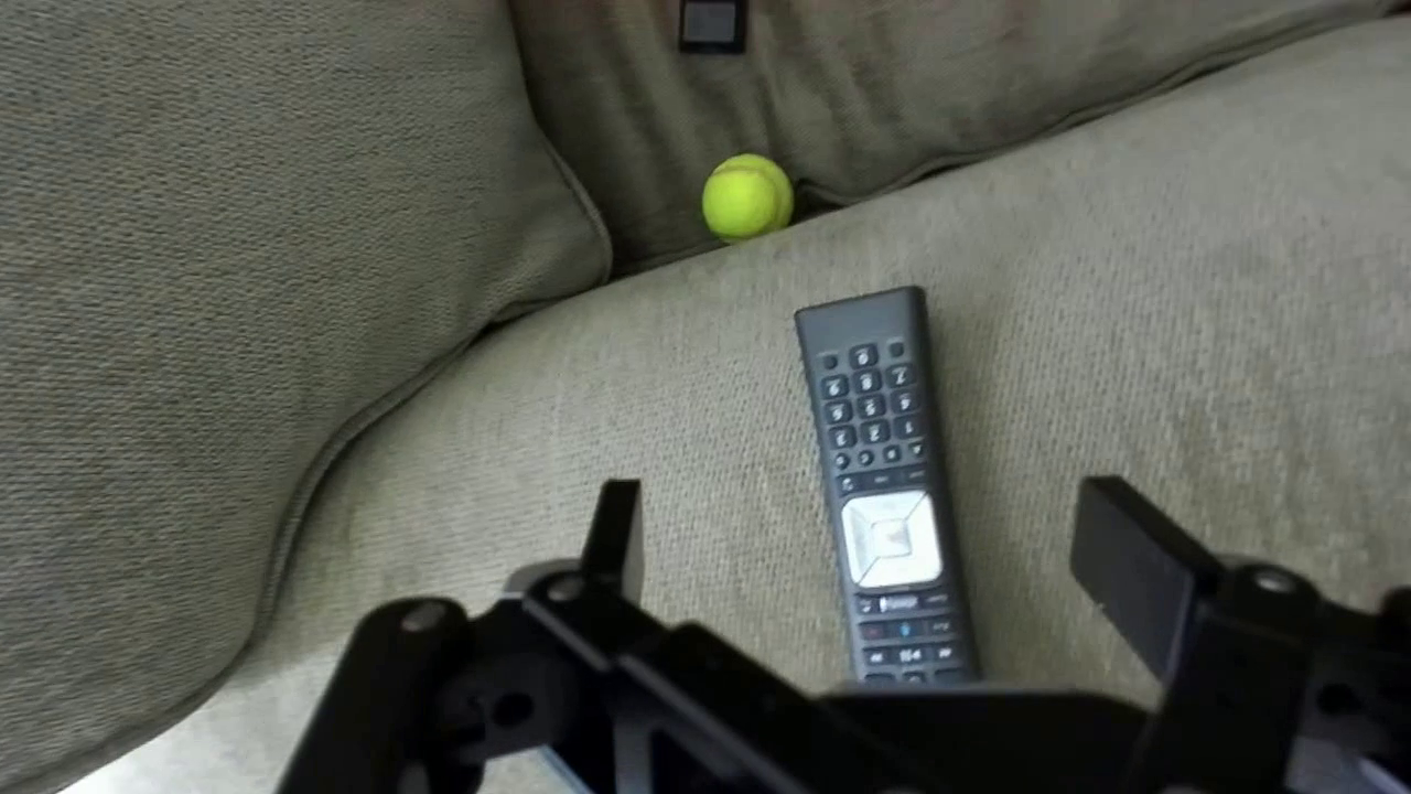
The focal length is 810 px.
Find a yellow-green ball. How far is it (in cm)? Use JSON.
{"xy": [746, 196], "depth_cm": 54.4}
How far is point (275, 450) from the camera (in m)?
0.375
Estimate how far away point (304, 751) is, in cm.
8.5
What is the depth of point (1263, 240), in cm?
30.4
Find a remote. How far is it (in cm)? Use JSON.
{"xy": [864, 340], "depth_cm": 31.0}
